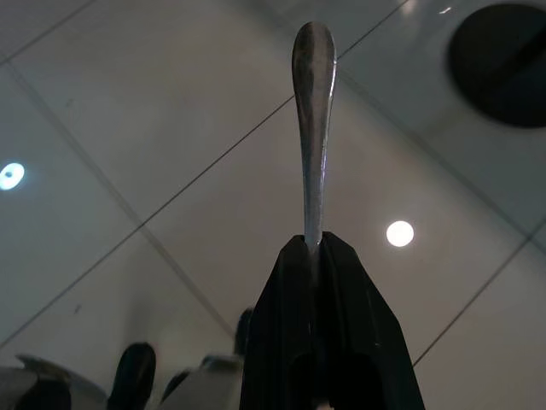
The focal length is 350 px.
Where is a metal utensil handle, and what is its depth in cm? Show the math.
Location: (313, 102)
Edge pixels: (314, 22), (314, 251)
Span in the image = 251 − 22 = 229 px
True span ≈ 6.9 cm
Depth = focal length × true span / span in the image = 350 × 6.9 / 229 = 10.5 cm
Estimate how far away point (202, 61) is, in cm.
87.3
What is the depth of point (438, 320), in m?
0.709
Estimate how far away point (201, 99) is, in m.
0.863
